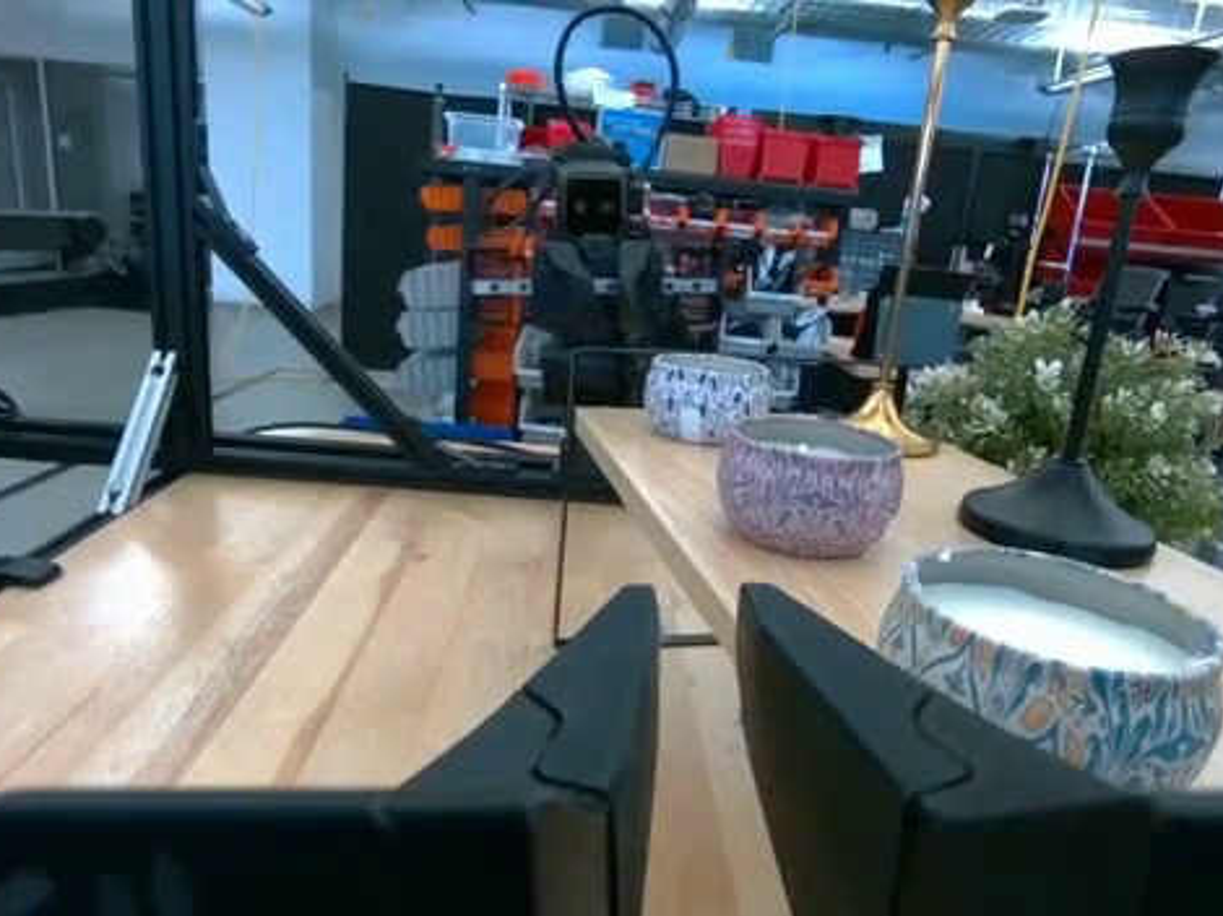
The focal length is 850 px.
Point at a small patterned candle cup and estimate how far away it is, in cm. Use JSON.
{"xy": [807, 469], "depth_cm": 27.1}
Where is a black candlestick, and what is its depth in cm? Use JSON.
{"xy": [1052, 511], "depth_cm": 30.7}
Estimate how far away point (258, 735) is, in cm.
39.9
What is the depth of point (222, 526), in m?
0.64
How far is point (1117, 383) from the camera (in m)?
0.48
